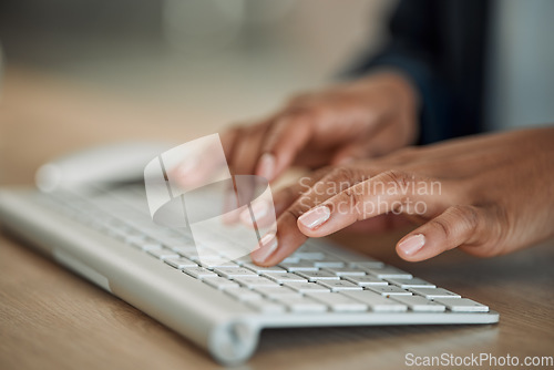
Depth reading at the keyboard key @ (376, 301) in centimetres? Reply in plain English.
Along the camera's viewing axis, the keyboard key @ (376, 301) is 32.9 centimetres out.
